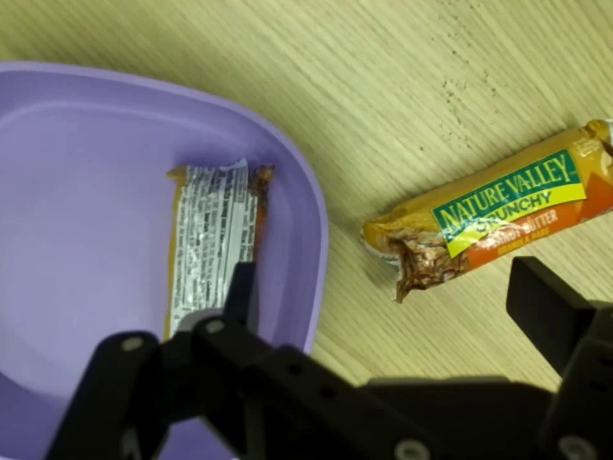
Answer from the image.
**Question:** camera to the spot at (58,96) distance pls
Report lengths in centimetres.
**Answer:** 20.2

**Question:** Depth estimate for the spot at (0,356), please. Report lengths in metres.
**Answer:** 0.233

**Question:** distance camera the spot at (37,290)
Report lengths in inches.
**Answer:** 9.0

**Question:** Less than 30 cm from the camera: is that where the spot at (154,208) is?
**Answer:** yes

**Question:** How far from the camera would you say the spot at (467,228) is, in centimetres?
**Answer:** 21.1

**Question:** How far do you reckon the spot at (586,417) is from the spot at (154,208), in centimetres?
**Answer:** 19.3

